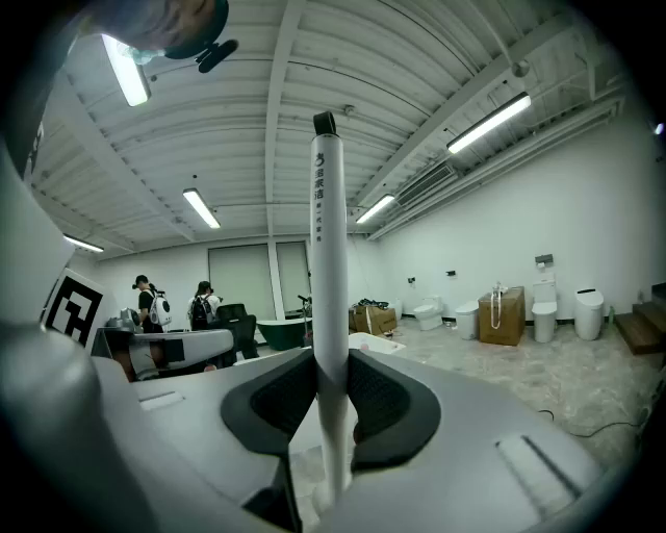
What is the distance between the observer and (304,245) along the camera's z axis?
4.085 m

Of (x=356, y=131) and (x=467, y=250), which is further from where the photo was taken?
(x=467, y=250)

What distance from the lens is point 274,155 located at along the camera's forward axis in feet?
4.658

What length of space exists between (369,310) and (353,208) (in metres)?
2.009

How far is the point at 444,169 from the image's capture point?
1825mm

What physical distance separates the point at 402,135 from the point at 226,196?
259.9 cm

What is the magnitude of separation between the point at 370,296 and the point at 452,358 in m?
2.816

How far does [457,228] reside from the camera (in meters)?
2.465

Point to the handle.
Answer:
(328,239)

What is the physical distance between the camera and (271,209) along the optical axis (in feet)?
8.317

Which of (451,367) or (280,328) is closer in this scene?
(451,367)

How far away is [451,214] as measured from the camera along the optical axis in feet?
8.320

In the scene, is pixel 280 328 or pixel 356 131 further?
pixel 280 328

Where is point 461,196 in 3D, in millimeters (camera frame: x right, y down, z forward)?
(2288, -1319, 2218)

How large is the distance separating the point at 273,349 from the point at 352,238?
3.430 metres

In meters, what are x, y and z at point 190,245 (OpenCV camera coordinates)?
(-3.409, -0.579, 2.952)

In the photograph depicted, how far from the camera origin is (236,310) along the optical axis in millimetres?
1419

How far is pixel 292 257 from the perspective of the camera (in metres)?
3.930
